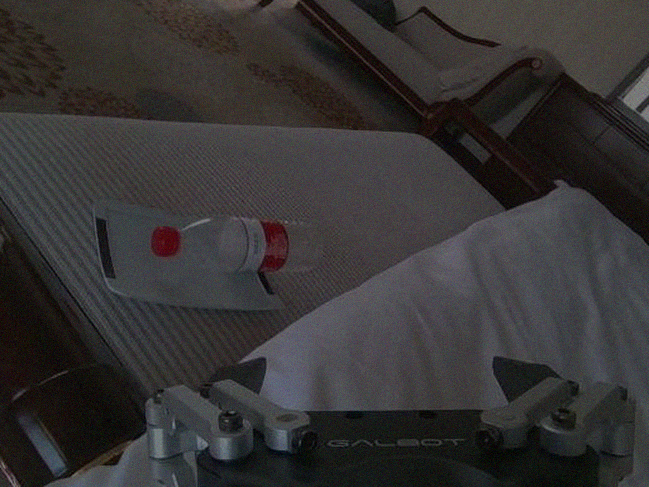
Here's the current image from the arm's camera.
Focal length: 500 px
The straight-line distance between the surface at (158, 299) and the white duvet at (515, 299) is 0.385 m.
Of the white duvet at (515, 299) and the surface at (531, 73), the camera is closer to the white duvet at (515, 299).
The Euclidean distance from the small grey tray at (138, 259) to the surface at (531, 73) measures 2.785 m.
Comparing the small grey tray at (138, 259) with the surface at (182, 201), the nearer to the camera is the small grey tray at (138, 259).
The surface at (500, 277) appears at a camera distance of 0.589 m.
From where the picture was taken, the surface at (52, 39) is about 1.687 m away.
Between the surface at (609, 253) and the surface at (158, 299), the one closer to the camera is the surface at (158, 299).
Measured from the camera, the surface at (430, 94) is 3.028 m away.
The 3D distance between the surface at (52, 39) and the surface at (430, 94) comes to 2.054 m.
